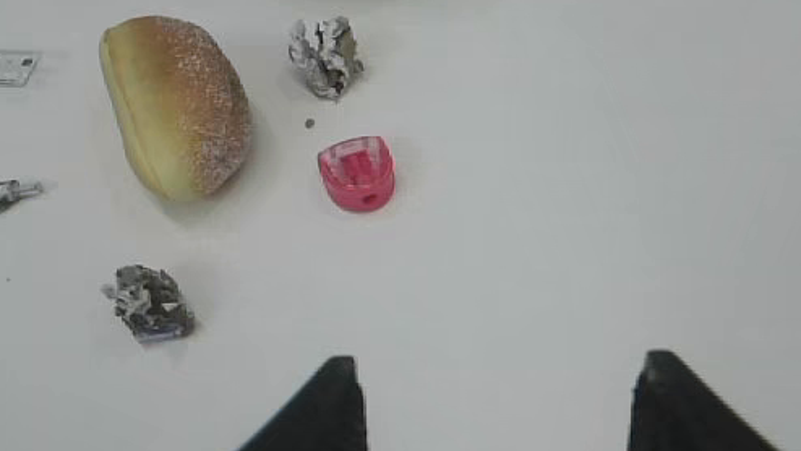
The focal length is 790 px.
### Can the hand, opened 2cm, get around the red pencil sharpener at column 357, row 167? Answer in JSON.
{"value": false}

